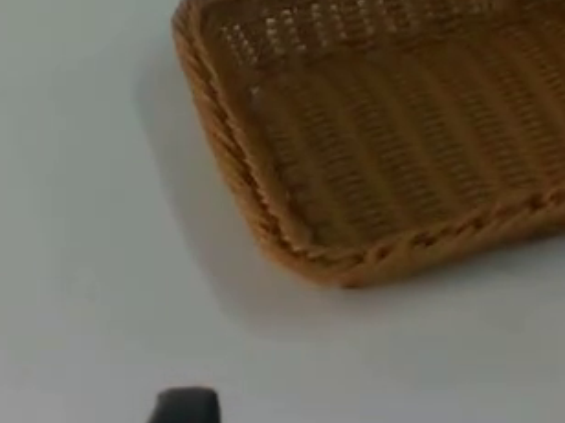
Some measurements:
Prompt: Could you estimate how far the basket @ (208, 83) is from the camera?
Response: Around 54.3 cm.

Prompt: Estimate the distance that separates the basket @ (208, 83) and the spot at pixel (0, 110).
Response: Approximately 14.7 cm.

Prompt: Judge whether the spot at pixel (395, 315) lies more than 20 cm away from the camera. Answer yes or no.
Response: Yes

